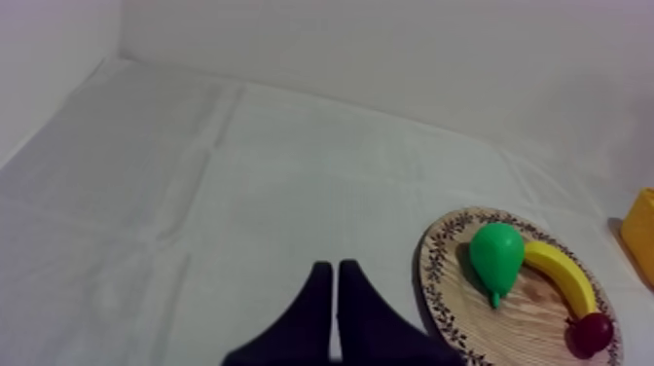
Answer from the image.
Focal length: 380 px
> Is the pear located at [496, 258] at less than 8 in from the camera?
No
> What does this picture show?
A dark gripper is above a pale cloth-covered surface, with a patterned round wooden plate of toy-like produce on the right and part of a yellow-orange object at the edge.
> I wonder if the surface at [54, 87] is further away from the camera than the surface at [542, 157].
No
> Q: distance between the pear located at [496, 258] and the board located at [448, 292]? (in inches)
2.5 in
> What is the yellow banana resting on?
It is resting on a round wooden plate with a patterned rim.
> What's the spatial distance between the surface at [334, 41] and the surface at [73, 164]? (in inches)
18.4 in
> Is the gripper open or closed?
The gripper is closed, or very nearly so.
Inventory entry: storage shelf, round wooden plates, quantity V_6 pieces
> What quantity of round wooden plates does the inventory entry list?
The entry lists V_6 pieces.
